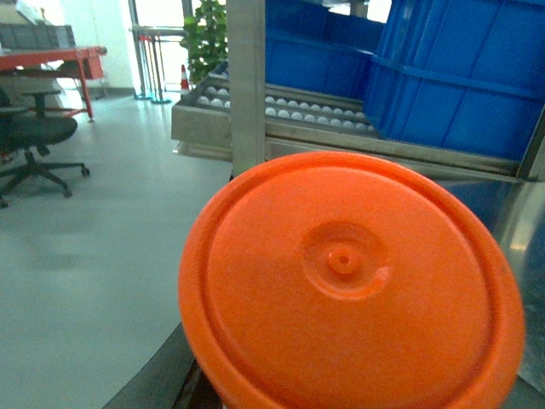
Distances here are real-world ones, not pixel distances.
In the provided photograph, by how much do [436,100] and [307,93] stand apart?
1.613ft

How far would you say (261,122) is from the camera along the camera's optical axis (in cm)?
67.4

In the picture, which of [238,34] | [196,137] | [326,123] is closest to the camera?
[238,34]

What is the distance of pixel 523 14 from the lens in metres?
0.67

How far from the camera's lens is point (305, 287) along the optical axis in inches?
2.65

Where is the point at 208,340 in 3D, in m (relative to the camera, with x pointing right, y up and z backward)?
(-0.013, -0.024, -0.063)

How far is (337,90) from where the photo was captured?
1.20m

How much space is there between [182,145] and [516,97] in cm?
74.0

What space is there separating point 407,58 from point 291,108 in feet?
1.24

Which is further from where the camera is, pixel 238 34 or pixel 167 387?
pixel 238 34

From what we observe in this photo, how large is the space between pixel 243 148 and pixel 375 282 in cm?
65.4

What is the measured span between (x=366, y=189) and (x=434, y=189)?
0.01m

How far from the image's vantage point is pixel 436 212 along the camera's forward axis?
2.66 inches

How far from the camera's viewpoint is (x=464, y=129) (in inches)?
30.79

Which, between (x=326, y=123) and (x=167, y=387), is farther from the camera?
(x=326, y=123)

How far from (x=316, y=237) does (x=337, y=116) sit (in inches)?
40.67

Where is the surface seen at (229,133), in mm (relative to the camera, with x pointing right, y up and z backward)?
(-104, 168, -726)

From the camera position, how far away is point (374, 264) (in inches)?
2.68

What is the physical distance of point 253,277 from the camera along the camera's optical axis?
68mm

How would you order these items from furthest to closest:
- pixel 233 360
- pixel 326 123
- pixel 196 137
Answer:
pixel 326 123, pixel 196 137, pixel 233 360

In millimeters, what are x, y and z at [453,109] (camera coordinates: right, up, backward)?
(390, 231, -759)

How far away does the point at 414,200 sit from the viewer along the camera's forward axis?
0.225 ft

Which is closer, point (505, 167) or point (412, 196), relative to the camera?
point (412, 196)
